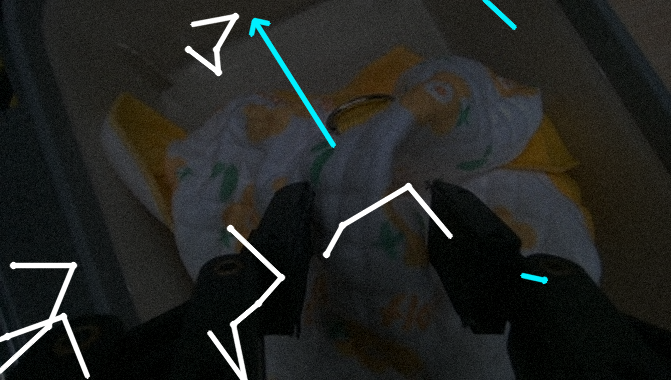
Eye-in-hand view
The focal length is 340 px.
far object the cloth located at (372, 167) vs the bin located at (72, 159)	the bin
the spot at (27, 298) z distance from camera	80.2 centimeters
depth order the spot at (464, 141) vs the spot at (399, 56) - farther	the spot at (399, 56)
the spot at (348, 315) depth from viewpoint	8.8 centimeters
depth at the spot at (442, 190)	8.8 centimeters
